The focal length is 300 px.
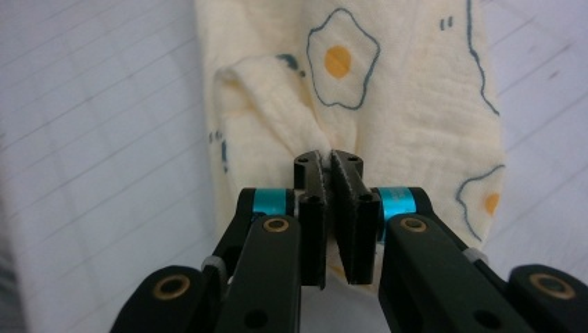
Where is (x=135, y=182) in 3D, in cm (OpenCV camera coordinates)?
(-6.9, 0.7, 13.1)

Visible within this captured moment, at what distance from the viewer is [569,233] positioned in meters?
0.099

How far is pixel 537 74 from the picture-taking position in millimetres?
124

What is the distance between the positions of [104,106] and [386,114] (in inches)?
5.37

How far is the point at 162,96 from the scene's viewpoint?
14.8cm

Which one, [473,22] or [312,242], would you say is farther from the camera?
[473,22]

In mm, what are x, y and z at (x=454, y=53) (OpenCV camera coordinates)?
(63, -45, 118)

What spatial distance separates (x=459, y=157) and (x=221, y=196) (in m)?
0.082

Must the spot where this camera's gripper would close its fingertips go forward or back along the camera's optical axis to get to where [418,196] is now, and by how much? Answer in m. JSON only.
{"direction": "back", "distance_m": 0.032}

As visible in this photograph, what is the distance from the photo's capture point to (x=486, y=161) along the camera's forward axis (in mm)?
111

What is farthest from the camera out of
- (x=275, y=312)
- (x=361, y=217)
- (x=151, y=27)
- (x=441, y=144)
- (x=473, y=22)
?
(x=151, y=27)

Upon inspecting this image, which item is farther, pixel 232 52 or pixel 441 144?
pixel 232 52

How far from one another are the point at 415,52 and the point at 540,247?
0.271 ft

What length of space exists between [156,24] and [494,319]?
196mm

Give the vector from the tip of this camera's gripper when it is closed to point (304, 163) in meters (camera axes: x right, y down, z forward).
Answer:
(-0.005, -0.008, -0.018)

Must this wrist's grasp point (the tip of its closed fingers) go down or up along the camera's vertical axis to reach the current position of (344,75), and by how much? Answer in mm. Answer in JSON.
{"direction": "up", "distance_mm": 42}

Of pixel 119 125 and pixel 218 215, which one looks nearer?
pixel 218 215

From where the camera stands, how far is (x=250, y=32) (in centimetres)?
14.4

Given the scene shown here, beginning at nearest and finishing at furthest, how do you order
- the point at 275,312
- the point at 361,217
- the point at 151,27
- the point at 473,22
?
the point at 275,312, the point at 361,217, the point at 473,22, the point at 151,27

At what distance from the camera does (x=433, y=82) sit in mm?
112

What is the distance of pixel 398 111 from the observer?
0.353 feet

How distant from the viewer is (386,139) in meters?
0.102

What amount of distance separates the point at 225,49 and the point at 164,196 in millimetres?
70

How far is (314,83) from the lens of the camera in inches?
4.81

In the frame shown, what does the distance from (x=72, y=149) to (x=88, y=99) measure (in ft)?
0.095

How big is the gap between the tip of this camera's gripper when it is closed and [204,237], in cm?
4.8

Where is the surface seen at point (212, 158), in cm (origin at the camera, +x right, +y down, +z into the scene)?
(-3.2, -0.3, 11.8)
